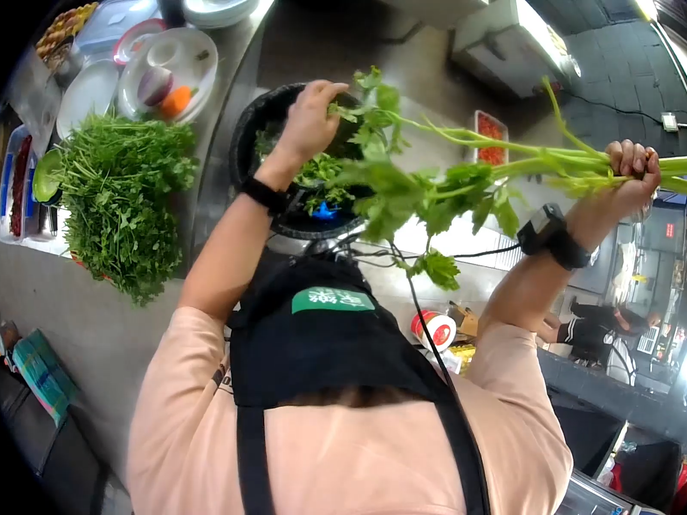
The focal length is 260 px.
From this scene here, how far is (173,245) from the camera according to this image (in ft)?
1.45

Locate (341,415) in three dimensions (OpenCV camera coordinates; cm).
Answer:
(-0.5, 13.1, 19.2)

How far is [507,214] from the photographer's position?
0.744 feet

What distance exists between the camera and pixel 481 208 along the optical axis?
0.24 meters

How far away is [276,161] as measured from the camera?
1.004 ft

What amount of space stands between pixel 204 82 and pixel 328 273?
0.55 m

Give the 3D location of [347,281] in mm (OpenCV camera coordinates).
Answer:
(8, 46, 507)

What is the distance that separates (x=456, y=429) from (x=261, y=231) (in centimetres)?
29.6

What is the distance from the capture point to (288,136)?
31.2cm

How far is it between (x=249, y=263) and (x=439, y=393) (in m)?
0.25

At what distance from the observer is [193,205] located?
1.691ft

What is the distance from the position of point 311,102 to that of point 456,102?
2044 mm

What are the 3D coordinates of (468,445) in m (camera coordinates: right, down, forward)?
(0.101, 0.161, 0.162)

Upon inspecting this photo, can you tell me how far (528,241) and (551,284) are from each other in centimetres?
7.3

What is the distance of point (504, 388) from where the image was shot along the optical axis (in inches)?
8.84

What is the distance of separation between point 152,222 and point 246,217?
23.4 cm

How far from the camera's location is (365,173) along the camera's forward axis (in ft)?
0.69

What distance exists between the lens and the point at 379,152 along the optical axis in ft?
0.71
